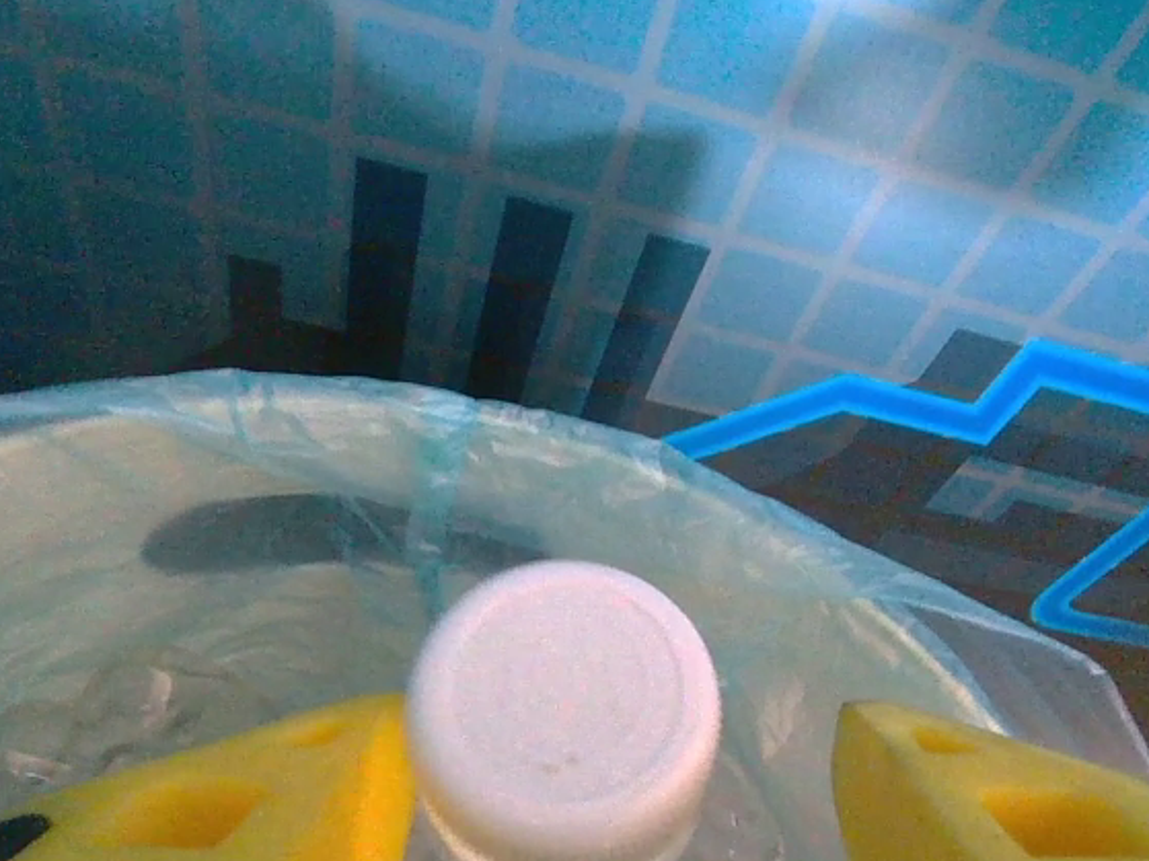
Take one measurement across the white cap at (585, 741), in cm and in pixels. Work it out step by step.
Actual size ≈ 3.1 cm
Edge pixels: (410, 741), (718, 741)
Apparent size = 718 − 410 = 308 px
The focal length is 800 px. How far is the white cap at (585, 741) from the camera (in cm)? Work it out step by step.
Distance = focal length × actual size ÷ apparent size = 800 × 3.1 ÷ 308 = 8.1 cm
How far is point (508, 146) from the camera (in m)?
0.220
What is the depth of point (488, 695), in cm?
8.1
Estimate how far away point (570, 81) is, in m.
0.206
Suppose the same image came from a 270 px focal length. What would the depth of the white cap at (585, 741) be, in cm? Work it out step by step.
Distance = focal length × actual size ÷ apparent size = 270 × 3.1 ÷ 308 = 2.7 cm
